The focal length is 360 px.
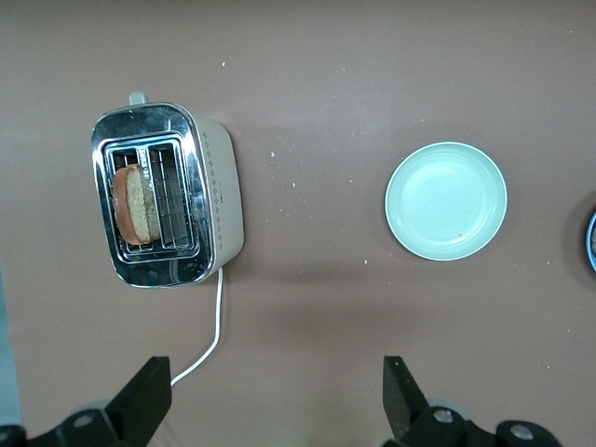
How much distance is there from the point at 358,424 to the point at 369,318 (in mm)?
217

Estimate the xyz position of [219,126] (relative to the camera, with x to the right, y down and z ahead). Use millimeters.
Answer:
(-136, -169, 599)

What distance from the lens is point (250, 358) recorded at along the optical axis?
0.69m

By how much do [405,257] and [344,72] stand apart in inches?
13.25

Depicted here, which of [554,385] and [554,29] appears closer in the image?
[554,29]

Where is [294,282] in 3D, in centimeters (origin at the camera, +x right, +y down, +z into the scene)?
(-1.2, 10.1, 66.5)

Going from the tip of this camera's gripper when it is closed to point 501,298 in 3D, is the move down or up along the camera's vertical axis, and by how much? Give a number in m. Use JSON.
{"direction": "down", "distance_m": 0.063}

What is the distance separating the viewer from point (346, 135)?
2.036 feet

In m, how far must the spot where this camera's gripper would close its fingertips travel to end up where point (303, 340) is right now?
0.54

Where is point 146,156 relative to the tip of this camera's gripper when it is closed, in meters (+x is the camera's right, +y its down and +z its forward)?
(-0.193, -0.156, 0.309)

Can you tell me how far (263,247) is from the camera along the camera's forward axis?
66.2cm

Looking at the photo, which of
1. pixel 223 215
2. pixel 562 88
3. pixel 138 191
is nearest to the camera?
pixel 138 191

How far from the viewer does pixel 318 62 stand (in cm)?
60.9

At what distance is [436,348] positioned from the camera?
65.7 cm

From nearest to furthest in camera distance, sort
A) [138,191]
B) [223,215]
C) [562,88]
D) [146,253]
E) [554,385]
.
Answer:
[138,191] → [146,253] → [223,215] → [562,88] → [554,385]

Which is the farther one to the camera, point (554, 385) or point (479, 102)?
point (554, 385)

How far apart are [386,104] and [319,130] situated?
119mm

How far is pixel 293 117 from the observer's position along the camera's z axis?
625 millimetres

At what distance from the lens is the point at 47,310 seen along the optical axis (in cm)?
72.6

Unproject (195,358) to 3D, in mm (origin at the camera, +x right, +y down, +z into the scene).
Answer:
(-209, 259, 707)

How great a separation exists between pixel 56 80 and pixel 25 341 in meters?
0.53

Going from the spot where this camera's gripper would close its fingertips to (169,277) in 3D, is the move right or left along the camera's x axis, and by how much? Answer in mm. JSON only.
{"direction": "left", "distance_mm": 171}

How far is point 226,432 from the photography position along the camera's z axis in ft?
2.38

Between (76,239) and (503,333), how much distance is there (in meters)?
0.82

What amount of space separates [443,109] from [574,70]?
0.21m

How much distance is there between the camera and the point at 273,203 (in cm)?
64.9
